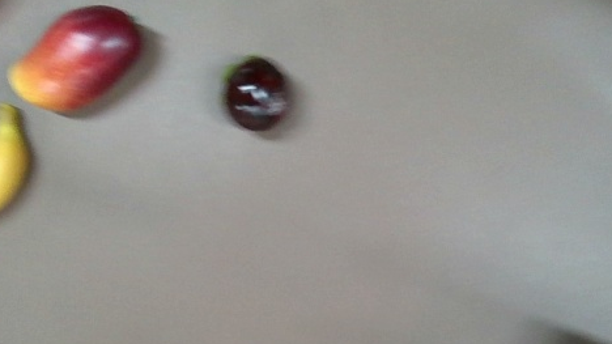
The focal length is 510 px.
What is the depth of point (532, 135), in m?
0.458
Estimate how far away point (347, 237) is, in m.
0.477
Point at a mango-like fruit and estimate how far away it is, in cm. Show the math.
Pixel: (90, 46)
Endpoints: (33, 103), (125, 12)
Span in pixels = sqrt((125 - 33)^2 + (103 - 12)^2) = 129 px
True span: about 11.2 cm
Distance from the camera = focal length * true span / span in pixels = 510 * 11.2 / 129 = 44.3 cm
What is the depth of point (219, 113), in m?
0.469
